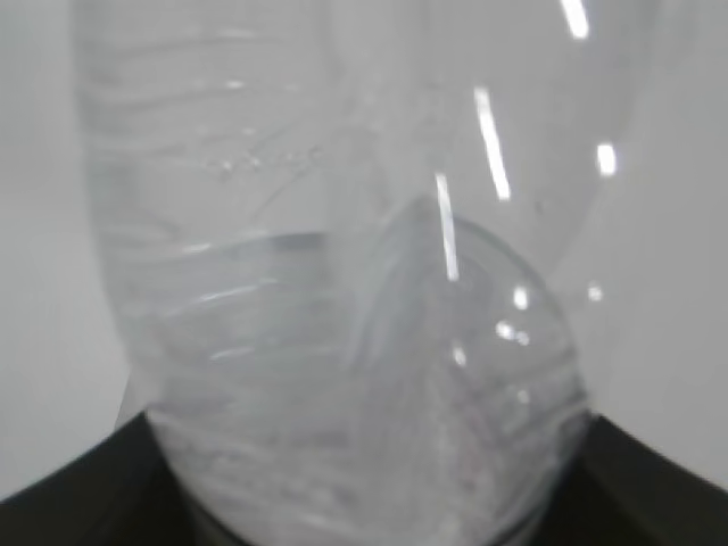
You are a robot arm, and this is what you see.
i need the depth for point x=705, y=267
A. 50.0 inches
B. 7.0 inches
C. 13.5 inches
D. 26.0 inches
C

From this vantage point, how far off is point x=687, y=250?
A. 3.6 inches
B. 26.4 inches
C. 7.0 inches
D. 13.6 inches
D

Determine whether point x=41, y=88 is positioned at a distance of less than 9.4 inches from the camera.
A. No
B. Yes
A

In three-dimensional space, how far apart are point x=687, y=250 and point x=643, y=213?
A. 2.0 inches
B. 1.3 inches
B

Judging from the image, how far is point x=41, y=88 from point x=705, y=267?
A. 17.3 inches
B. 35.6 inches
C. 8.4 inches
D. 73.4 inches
A

